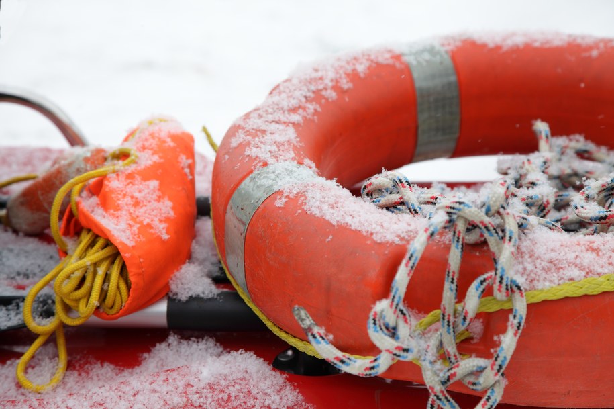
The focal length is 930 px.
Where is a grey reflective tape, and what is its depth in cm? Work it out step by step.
Pixel: (251, 205)
Endpoints: (228, 268), (283, 162)
Size in the image = sqrt((283 - 228)^2 + (268 - 162)^2) = 119 px
True size ≈ 12.4 cm
Depth = focal length * true size / size in the image = 930 * 12.4 / 119 = 96.9 cm
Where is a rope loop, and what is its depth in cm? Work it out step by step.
Pixel: (77, 277)
Endpoints: (39, 391), (117, 150)
Size in the image = sqrt((117 - 39)^2 + (391 - 150)^2) = 253 px
True size ≈ 27.5 cm
Depth = focal length * true size / size in the image = 930 * 27.5 / 253 = 101.1 cm
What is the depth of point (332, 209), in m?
0.89
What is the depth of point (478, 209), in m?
0.79
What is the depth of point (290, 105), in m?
1.09
